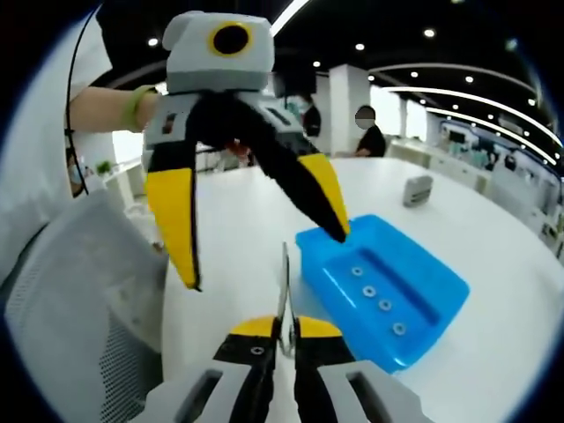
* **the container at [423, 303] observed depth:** 15.4 cm
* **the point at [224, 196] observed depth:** 45.5 cm
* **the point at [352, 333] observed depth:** 13.1 cm
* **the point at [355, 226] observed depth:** 22.9 cm
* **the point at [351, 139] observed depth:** 345.5 cm
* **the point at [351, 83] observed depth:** 277.6 cm
